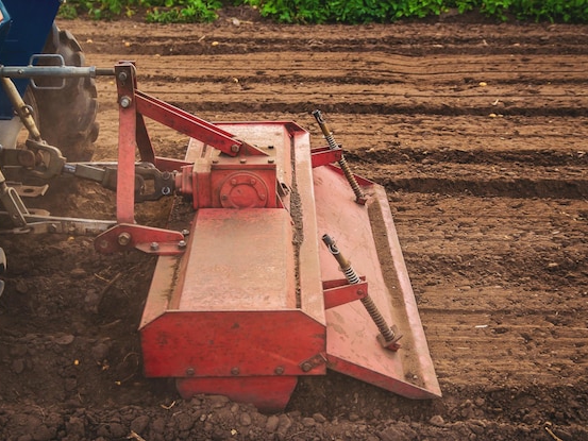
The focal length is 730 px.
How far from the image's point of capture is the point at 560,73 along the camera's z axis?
6.79 metres

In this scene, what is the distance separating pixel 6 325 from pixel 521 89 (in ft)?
15.7

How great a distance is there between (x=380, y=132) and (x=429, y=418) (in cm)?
298

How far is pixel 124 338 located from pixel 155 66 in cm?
415

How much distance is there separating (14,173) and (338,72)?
376 centimetres

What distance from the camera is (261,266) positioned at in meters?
2.95

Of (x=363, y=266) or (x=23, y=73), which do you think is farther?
(x=363, y=266)

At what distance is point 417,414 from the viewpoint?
3.10 metres

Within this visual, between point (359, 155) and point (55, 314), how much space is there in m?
2.56

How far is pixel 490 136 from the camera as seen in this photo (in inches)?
221

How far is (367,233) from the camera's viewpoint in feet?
13.5

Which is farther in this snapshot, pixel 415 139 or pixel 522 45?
pixel 522 45

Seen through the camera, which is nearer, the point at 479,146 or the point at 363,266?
the point at 363,266

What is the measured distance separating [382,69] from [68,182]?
3472mm

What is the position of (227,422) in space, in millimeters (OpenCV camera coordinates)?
(-258, 778, 2825)

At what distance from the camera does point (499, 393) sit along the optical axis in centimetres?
325

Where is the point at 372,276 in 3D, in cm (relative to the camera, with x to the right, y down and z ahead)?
(40, 29, 375)

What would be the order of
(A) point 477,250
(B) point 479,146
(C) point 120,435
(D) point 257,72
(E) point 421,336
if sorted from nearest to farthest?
(C) point 120,435 → (E) point 421,336 → (A) point 477,250 → (B) point 479,146 → (D) point 257,72

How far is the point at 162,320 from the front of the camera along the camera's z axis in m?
2.74

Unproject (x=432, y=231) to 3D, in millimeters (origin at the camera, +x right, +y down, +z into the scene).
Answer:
(844, 65, 4487)

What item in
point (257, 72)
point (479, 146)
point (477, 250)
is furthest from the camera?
point (257, 72)

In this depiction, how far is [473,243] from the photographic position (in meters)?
4.36

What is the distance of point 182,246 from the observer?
10.5 feet
